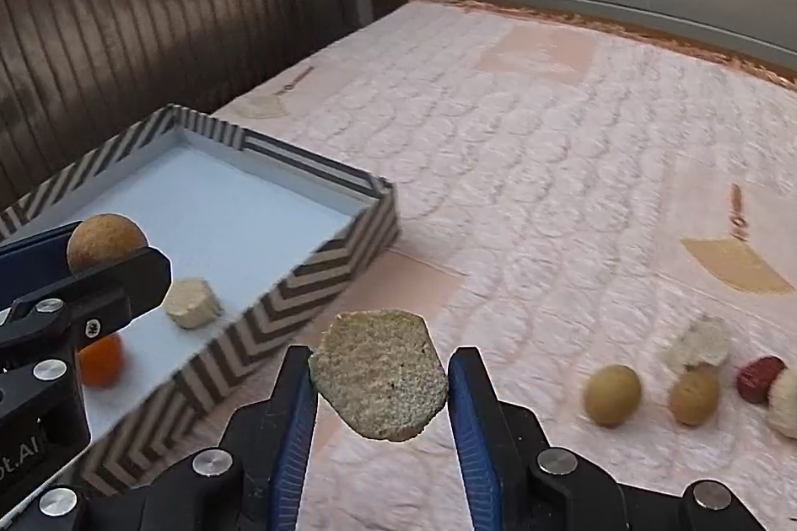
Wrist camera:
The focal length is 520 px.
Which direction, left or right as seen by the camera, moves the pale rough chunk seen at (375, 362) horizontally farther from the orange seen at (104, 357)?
right

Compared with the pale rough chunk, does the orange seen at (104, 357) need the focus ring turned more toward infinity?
yes

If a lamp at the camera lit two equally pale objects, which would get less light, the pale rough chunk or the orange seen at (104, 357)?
the orange

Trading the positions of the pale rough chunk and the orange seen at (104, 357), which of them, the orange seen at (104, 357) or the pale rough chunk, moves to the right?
the orange

